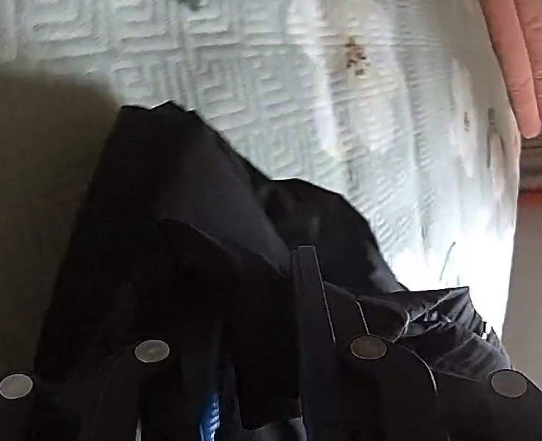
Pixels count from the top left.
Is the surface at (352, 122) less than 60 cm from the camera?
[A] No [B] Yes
B
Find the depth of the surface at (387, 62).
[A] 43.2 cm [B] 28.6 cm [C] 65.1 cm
A
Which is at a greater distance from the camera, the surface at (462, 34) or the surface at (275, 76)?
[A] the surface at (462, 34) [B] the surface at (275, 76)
A
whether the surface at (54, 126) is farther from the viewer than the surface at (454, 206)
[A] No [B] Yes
A
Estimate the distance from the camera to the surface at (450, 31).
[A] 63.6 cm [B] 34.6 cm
A
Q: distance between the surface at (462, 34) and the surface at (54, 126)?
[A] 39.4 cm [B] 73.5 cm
B
